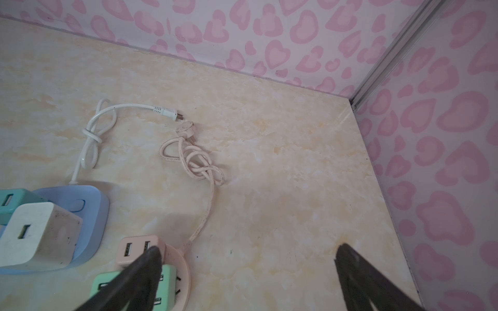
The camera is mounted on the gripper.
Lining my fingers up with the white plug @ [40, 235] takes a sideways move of twenty-one centimetres left.
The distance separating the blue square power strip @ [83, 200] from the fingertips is twenty-eight centimetres.
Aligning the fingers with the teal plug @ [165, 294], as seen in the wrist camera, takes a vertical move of eleven centimetres down.
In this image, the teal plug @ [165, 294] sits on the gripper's left.
